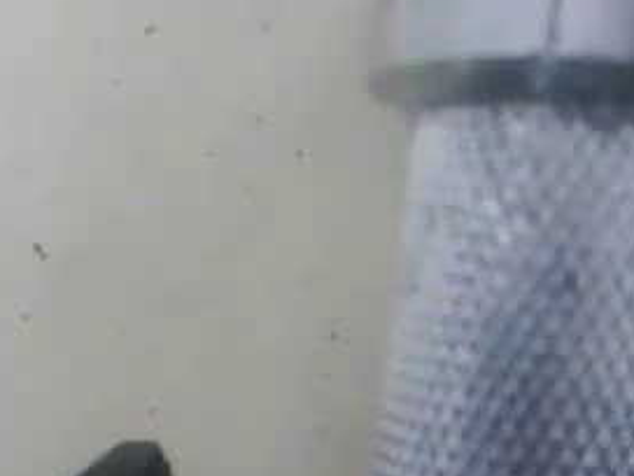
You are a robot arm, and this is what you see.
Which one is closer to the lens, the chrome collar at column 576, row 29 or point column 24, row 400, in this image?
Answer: the chrome collar at column 576, row 29
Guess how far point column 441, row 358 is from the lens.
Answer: 0.087 metres
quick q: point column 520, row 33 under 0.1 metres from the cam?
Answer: yes
